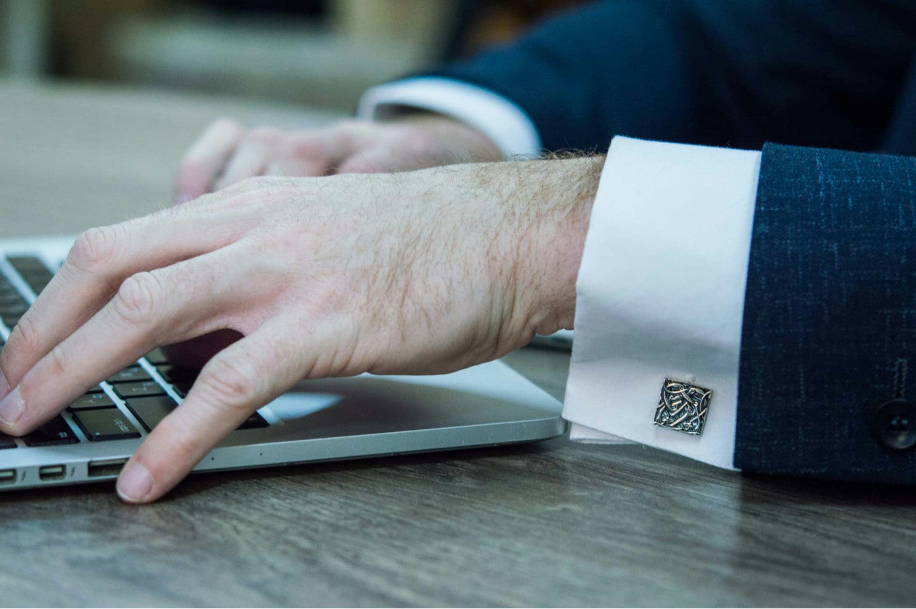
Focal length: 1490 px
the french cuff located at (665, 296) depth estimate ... 454 millimeters
